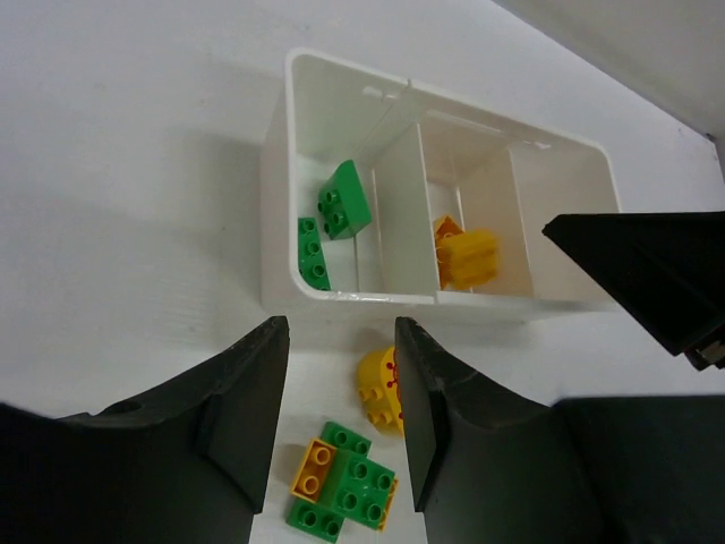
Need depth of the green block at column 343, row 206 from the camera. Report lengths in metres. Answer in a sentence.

The camera sees the green block at column 343, row 206 at a depth of 0.30 metres.

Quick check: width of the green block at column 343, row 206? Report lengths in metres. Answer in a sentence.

The physical width of the green block at column 343, row 206 comes out to 0.03 metres.

